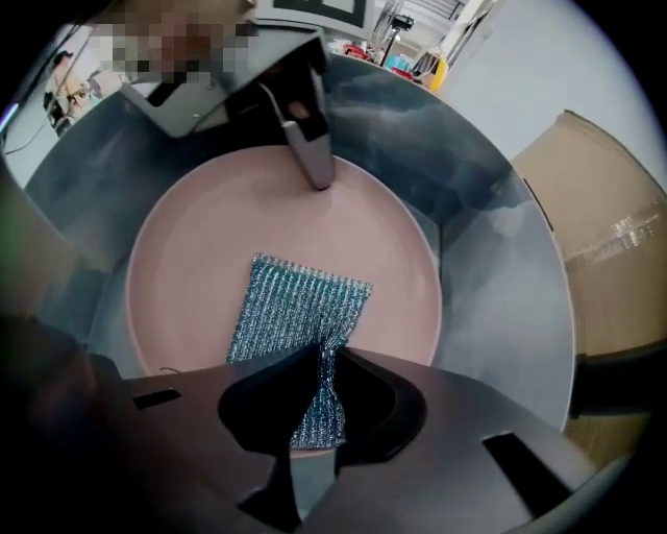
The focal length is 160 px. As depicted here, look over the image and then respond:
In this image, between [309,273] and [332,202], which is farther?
[332,202]

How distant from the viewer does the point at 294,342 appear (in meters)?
0.11

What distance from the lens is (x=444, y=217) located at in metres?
0.19

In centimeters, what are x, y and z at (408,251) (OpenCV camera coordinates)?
(7.4, -1.3, 14.4)

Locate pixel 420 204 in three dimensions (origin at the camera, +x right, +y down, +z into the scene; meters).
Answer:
(0.124, -0.085, 0.196)

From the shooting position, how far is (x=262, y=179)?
0.439 feet

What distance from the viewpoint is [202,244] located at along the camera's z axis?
11.1 cm

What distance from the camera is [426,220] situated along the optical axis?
8.02 inches

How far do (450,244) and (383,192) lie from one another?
11.5 cm

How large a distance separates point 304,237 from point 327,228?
0.02m

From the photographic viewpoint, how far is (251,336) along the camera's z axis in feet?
0.36

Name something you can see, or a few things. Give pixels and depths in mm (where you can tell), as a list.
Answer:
- round pink plate (207, 250): 112 mm
- silvery blue mesh scrubber (296, 312)

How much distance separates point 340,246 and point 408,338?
0.332 ft

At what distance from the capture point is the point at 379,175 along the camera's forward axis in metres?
0.18

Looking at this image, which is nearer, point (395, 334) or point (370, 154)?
point (395, 334)

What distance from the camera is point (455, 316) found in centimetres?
12.9
